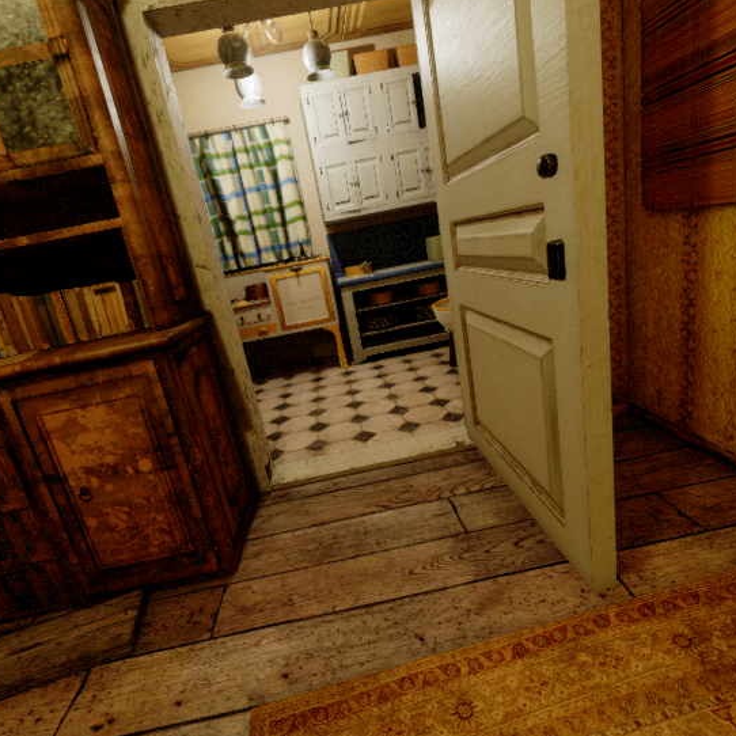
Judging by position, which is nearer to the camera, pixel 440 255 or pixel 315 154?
pixel 315 154

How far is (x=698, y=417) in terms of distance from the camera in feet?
6.29

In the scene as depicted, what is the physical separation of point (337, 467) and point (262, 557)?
2.11 ft

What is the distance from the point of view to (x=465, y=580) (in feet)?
4.79

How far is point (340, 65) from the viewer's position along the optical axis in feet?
12.2

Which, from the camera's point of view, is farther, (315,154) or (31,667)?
(315,154)

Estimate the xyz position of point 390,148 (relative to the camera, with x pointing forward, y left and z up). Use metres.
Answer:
(3.87, -0.19, 1.96)

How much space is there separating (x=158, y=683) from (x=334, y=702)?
0.56m

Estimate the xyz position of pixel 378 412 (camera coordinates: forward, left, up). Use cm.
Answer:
(298, -6, -30)

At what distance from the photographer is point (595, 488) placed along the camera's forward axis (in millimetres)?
1211

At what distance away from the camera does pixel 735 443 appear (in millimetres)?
1766

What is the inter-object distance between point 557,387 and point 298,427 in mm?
2026

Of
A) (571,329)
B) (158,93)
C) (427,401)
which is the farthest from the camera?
(427,401)

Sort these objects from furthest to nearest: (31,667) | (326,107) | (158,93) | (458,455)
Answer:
(326,107) → (458,455) → (158,93) → (31,667)

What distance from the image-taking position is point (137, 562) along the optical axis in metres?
1.62

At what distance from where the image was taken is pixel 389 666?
47.7 inches

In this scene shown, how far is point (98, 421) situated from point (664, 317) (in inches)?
92.2

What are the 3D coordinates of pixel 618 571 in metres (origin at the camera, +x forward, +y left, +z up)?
(1.40, -0.78, -0.64)

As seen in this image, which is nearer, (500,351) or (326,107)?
(500,351)

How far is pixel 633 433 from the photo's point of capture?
85.1 inches

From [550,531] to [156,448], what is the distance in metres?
1.40

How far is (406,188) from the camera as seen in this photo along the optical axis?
3.96 meters

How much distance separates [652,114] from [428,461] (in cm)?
177
